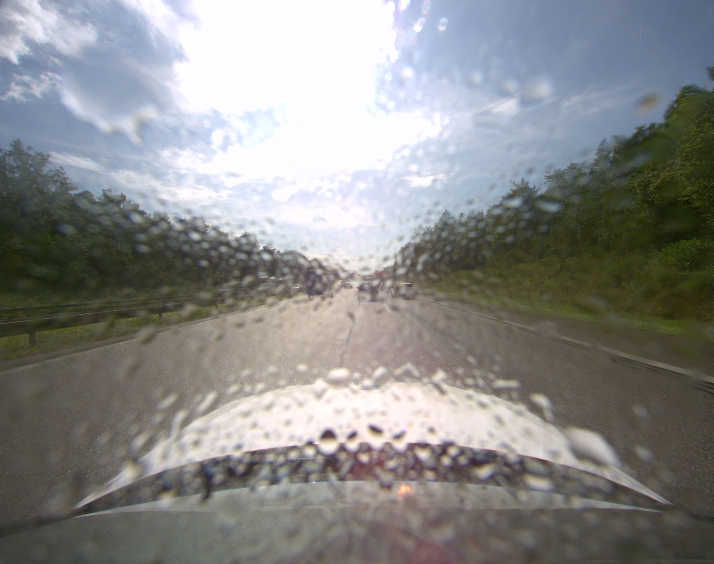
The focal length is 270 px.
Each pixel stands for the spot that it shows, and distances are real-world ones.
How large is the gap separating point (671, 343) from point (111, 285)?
51331mm

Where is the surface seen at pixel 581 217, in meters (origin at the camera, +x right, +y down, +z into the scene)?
(16.30, -4.64, 19.86)

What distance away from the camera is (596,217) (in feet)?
79.1

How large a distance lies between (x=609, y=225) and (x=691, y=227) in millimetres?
4717

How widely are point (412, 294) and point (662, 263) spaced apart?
14.1 metres

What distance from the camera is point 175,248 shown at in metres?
57.1

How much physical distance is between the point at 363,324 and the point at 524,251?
25.9m

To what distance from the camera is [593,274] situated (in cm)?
1562

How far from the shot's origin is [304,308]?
1625 cm

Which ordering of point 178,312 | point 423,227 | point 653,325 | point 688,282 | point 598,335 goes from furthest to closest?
point 423,227
point 178,312
point 688,282
point 653,325
point 598,335

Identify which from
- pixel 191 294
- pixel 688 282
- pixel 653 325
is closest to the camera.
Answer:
pixel 653 325

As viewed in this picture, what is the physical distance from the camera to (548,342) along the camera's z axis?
6.46 meters

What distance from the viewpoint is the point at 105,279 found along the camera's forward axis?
35445 mm

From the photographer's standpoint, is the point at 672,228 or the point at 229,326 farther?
the point at 672,228

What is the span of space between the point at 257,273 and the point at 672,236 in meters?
77.0

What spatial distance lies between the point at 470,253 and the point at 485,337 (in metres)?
37.1

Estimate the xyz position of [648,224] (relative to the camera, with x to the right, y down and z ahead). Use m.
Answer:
(16.43, -3.14, 15.30)

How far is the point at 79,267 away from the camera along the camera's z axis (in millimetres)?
31006

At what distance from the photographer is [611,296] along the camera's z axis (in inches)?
500

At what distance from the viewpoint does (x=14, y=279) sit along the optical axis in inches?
1068

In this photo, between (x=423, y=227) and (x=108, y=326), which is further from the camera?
(x=423, y=227)

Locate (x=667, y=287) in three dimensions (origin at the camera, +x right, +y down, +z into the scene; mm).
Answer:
(12373, 293, 10841)

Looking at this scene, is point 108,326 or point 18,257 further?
point 18,257
